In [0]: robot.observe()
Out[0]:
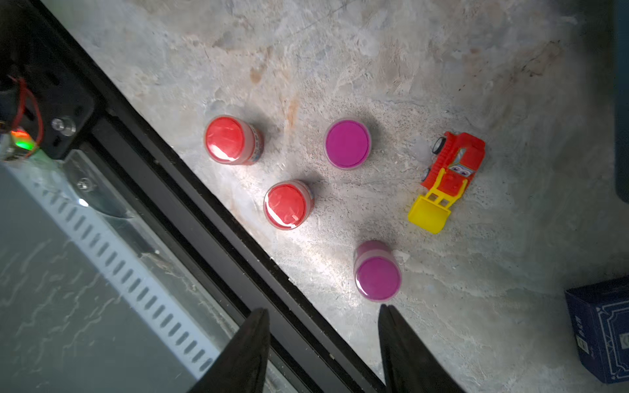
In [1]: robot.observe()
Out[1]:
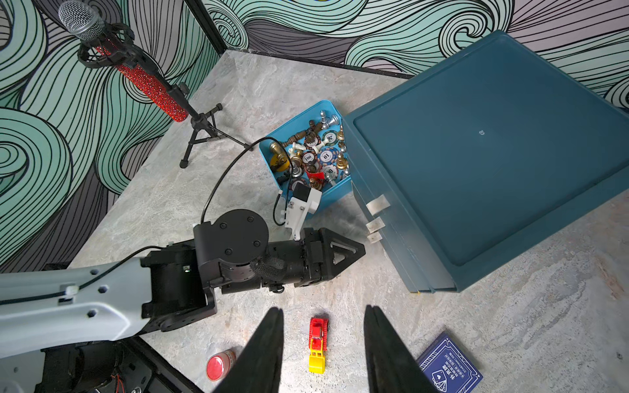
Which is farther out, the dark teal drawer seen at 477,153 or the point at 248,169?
point at 248,169
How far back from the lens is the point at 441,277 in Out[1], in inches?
7.3
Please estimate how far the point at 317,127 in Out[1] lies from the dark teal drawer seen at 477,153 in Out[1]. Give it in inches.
13.8
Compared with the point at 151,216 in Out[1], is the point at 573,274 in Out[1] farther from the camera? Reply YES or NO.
NO.
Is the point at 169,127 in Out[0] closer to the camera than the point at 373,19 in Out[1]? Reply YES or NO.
YES.
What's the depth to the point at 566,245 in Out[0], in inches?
6.8
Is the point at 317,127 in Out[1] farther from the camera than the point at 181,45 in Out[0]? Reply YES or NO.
YES.
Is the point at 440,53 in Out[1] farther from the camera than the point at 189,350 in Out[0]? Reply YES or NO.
YES.
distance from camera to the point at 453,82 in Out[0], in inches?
6.7
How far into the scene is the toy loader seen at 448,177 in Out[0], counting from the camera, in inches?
6.1
